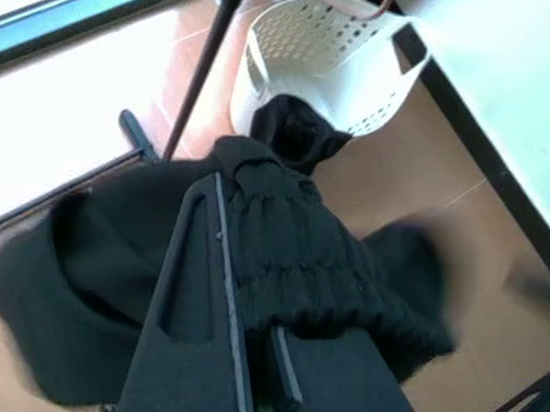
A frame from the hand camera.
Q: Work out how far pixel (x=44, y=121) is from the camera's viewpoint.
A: Its depth is about 1.25m.
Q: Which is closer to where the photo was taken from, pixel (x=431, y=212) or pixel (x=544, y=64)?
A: Pixel (x=544, y=64) is closest.
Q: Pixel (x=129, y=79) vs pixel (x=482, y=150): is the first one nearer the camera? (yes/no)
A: Yes.
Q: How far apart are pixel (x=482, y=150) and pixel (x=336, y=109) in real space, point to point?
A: That's roughly 0.52m.
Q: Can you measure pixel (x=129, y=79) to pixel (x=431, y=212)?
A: The distance is about 0.98m.
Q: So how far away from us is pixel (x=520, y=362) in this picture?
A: Pixel (x=520, y=362) sits about 1.52m away.
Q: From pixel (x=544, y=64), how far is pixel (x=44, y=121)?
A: roughly 1.29m
